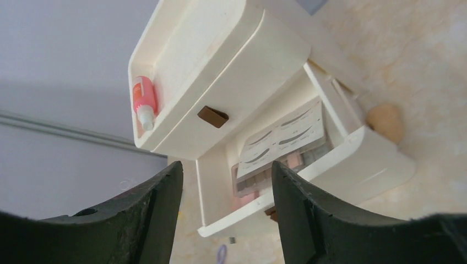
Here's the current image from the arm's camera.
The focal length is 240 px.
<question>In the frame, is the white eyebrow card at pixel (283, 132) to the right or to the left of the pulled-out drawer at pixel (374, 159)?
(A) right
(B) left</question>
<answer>(B)</answer>
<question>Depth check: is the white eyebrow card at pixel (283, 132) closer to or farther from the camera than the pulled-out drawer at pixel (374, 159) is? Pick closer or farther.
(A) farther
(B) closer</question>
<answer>(A)</answer>
